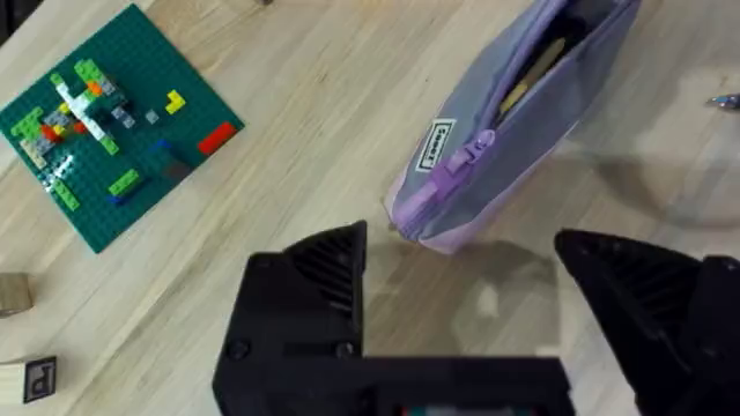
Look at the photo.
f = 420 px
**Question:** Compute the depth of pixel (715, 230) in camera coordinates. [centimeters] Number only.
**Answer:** 32.3

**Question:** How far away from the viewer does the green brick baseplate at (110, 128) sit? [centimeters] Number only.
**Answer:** 35.8

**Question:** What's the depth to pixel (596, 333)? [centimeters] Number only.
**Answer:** 31.4

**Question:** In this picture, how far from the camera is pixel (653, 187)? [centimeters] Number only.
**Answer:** 33.1

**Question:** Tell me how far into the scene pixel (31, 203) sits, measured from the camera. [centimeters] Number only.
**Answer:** 35.6

